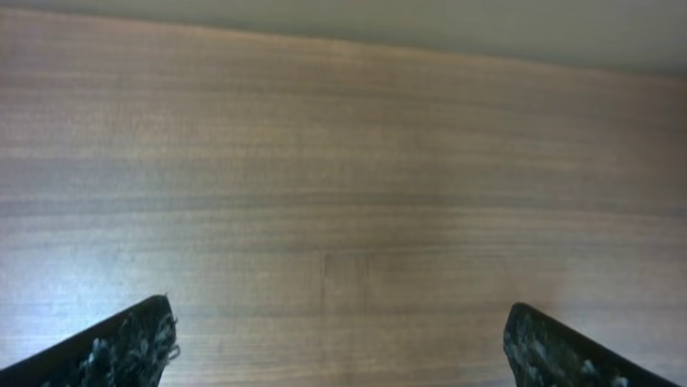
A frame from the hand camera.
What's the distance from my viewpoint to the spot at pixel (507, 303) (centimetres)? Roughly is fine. About 30 cm
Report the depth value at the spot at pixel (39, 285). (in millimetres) About 255 mm
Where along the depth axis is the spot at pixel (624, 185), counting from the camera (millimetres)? About 393 mm
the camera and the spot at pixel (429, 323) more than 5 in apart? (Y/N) Y
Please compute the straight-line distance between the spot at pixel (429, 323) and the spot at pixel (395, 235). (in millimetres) About 79 mm
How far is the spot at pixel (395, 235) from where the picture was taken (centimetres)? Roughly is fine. About 32 cm
